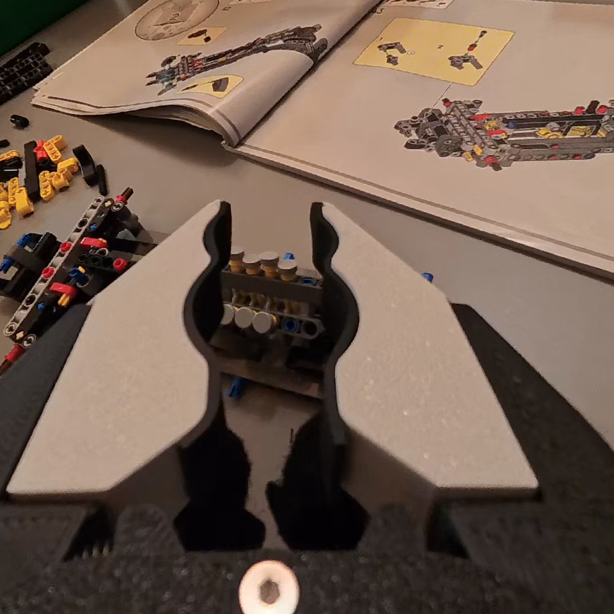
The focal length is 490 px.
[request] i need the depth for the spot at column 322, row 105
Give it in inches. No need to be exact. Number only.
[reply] 12
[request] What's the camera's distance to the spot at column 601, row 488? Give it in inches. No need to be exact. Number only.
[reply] 3
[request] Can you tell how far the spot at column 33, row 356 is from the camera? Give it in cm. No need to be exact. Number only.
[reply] 8
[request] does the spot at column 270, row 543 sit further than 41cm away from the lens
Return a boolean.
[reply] false
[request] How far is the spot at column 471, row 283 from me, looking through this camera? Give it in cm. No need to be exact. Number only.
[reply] 21
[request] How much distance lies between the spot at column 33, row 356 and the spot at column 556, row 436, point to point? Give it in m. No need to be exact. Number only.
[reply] 0.08
